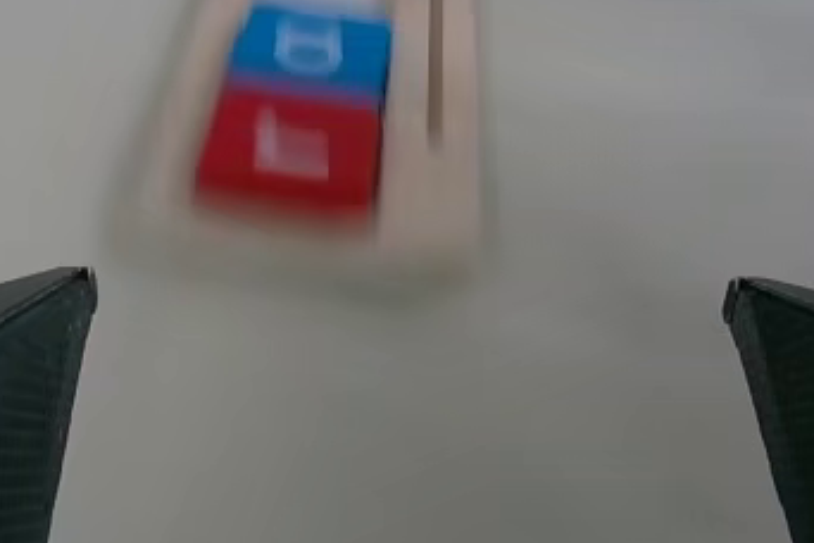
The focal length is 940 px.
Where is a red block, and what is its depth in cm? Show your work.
Location: (291, 153)
Endpoints: (205, 140), (377, 166)
Size in the image = √((377 − 205)² + (166 − 140)²) = 174 px
Real size ≈ 3.4 cm
Distance = focal length × real size / size in the image = 940 × 3.4 / 174 = 18.4 cm
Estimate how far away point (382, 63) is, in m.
0.211
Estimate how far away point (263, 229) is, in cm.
18.3
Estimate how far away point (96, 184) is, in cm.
18.6
